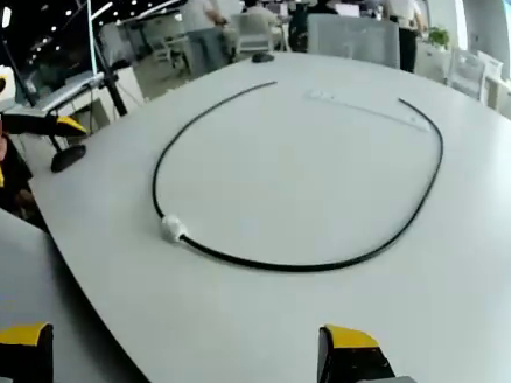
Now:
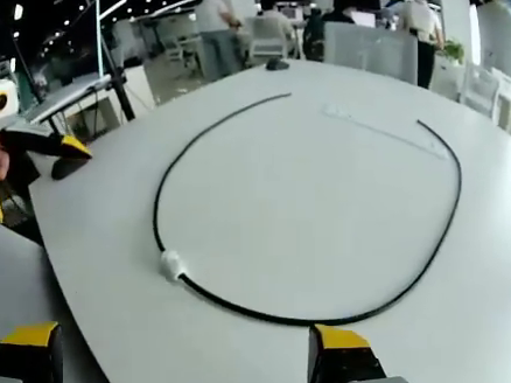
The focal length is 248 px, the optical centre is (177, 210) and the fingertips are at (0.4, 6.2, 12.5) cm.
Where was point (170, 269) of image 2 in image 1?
[171, 231]
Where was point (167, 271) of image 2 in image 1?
[168, 234]
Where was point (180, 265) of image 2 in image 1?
[180, 227]
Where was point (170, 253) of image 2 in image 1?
[171, 218]
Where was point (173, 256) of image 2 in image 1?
[173, 220]
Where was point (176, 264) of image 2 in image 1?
[177, 226]
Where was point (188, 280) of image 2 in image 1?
[189, 240]
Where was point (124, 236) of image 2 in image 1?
[124, 210]
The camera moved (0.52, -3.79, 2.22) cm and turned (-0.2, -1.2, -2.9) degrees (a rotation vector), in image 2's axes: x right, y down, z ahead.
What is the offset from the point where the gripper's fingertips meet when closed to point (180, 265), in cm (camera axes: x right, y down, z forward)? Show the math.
In image 1: (180, 227)
Lens distortion: small
Corrected for the turn = (180, 227) rotated by (0.2, 1.2, 2.9) degrees = (184, 226)
Shift in y = 226 - 265 = -39 px
Pixels from centre = 226 - 210 = 16 px
Depth = (focal length * move down - pixels from centre * move ahead) / shift = (248 * (-3.79) - 16 * 2.22) / (-39) = (-939.92 - 35.52) / (-39) = -975.44 / (-39) = 25.0 cm
Right of the camera ≈ 0.3 cm
Down from the camera ≈ 5.7 cm
From the fingertips = (right, down, depth) - fingertips = (0.3, 5.7, 25.0) - (0.4, 6.2, 12.5) = (-0.1, -0.5, 12.5) cm
If I closed now, would that point be between the fingertips? no
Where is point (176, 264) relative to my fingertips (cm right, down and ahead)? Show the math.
In image 1: (177, 226)
Lens distortion: small
Corrected for the turn = (177, 226) rotated by (0.2, 1.2, 2.9) degrees = (181, 225)
Shift in y = 225 - 264 = -39 px
Pixels from centre = 225 - 210 = 15 px
Depth = (focal length * move down - pixels from centre * move ahead) / shift = (248 * (-3.79) - 15 * 2.22) / (-39) = (-939.92 - 33.3) / (-39) = -973.22 / (-39) = 25.0 cm
Right of the camera ≈ 0.0 cm
Down from the camera ≈ 5.6 cm
From the fingertips = (right, down, depth) - fingertips = (0.0, 5.6, 25.0) - (0.4, 6.2, 12.5) = (-0.4, -0.6, 12.5) cm
If I closed now, would that point be between the fingertips? no
